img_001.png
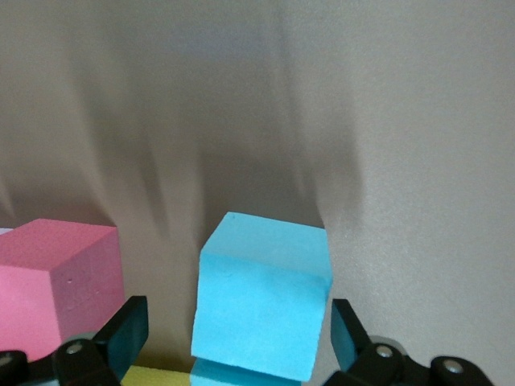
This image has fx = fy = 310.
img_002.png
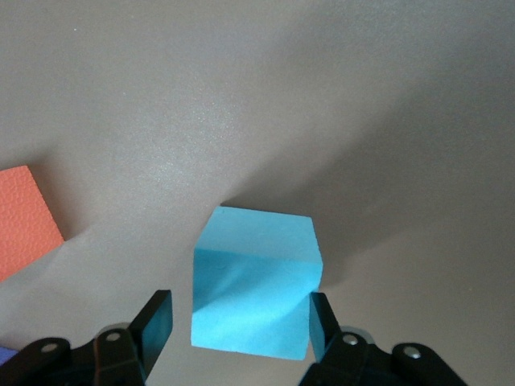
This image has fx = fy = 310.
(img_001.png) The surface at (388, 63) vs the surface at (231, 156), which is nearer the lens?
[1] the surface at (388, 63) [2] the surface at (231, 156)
[1]
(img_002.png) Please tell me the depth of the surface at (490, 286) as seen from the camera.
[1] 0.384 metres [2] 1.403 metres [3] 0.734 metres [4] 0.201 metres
[4]
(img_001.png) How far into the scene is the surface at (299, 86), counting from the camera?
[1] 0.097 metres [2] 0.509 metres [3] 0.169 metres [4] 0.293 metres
[3]
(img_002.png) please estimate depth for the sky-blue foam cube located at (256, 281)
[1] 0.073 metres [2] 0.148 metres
[2]
